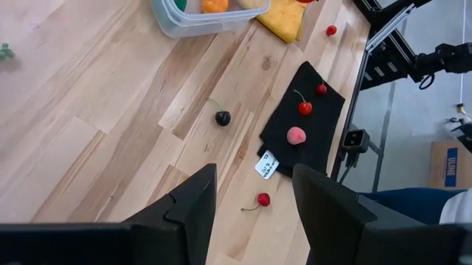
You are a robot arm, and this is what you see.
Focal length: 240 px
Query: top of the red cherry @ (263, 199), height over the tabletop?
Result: 1.7 centimeters
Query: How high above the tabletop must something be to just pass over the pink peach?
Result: 3.7 centimeters
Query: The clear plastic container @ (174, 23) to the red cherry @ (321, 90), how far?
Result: 33.1 centimeters
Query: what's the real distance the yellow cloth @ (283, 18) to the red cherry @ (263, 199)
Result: 37.0 centimeters
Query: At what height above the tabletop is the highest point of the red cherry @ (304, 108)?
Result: 2.6 centimeters
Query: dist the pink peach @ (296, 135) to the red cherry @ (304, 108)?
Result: 7.0 centimeters
